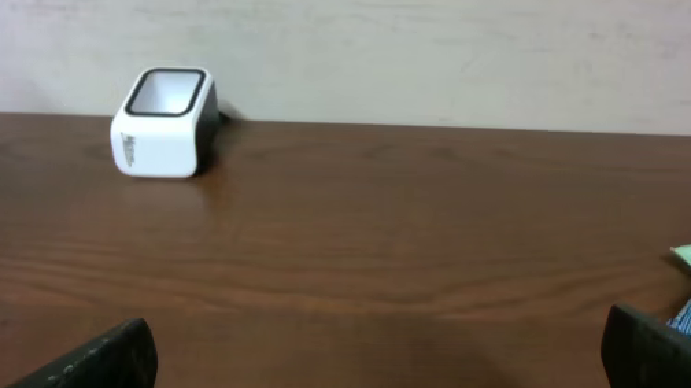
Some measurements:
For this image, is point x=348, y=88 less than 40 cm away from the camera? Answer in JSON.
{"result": false}

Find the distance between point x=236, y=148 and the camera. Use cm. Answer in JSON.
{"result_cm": 55.3}

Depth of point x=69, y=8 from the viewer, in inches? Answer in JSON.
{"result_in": 22.4}

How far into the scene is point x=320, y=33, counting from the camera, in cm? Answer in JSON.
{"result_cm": 56.1}

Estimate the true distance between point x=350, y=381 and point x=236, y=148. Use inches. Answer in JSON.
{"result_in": 13.9}

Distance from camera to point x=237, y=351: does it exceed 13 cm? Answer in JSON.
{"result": true}

